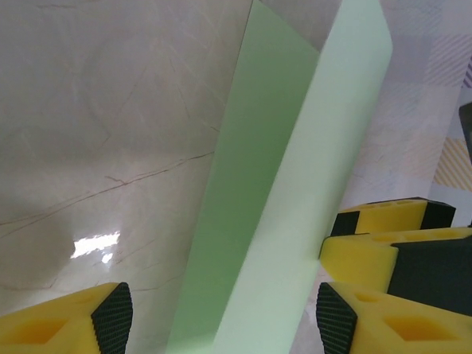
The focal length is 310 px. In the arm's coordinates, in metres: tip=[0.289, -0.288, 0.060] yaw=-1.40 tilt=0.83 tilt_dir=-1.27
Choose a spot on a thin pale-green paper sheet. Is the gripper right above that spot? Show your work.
Thin pale-green paper sheet: pixel (261, 290)
Spot straight below the gripper: (143, 246)
Offset right in the image ≈ 0.031 m
Offset up in the image ≈ -0.022 m
Image right, in the arm's axes = (cos(yaw), sin(yaw)) = (cos(-1.40), sin(-1.40)) = (0.170, -0.985)
Image up, in the arm's axes = (-sin(yaw), cos(yaw)) = (0.985, 0.170)
Move = offset right × image right + offset up × image up = 0.031 × (0.170, -0.985) + (-0.022) × (0.985, 0.170) = (-0.016, -0.034) m
New position = tip + move = (0.289, -0.288) + (-0.016, -0.034) = (0.273, -0.322) m
Distance to move = √((-0.016)² + (-0.034)²) = 0.038 m
Lined up (within 0.02 m)? 0.038 ≥ 0.02, so no
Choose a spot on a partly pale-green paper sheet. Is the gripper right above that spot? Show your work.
Partly pale-green paper sheet: pixel (277, 61)
Spot straight below the gripper: (143, 246)
Offset right in the image ≈ 0.078 m
Offset up in the image ≈ 0.066 m
Image right, in the arm's axes = (cos(yaw), sin(yaw)) = (cos(-1.40), sin(-1.40)) = (0.170, -0.985)
Image up, in the arm's axes = (-sin(yaw), cos(yaw)) = (0.985, 0.170)
Move = offset right × image right + offset up × image up = 0.078 × (0.170, -0.985) + 0.066 × (0.985, 0.170) = (0.078, -0.066) m
New position = tip + move = (0.289, -0.288) + (0.078, -0.066) = (0.367, -0.354) m
Distance to move = √(0.078² + (-0.066)²) = 0.102 m
Lined up (within 0.02 m)? 0.102 ≥ 0.02, so no
